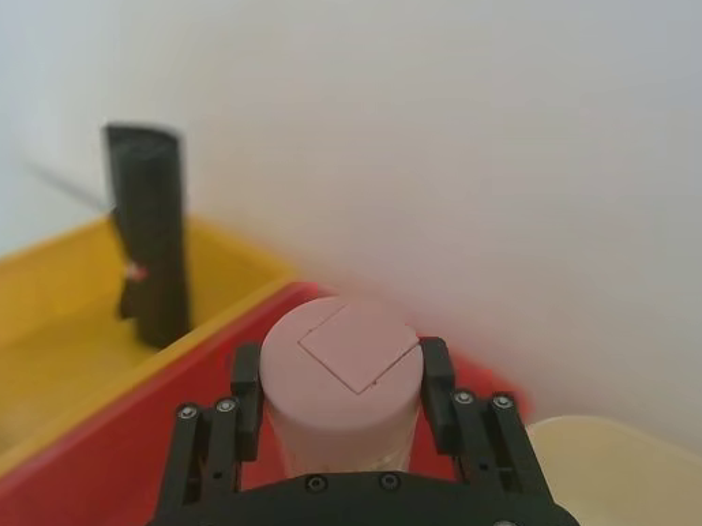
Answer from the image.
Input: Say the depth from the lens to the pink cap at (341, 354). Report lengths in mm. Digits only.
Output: 163
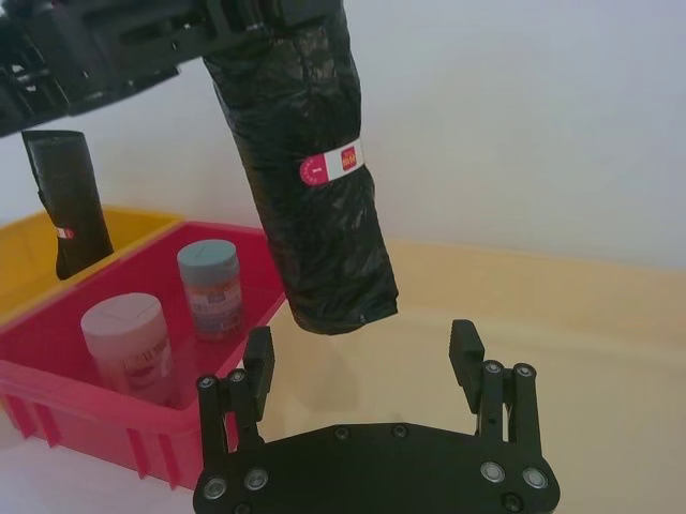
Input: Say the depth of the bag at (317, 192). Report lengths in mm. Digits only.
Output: 147
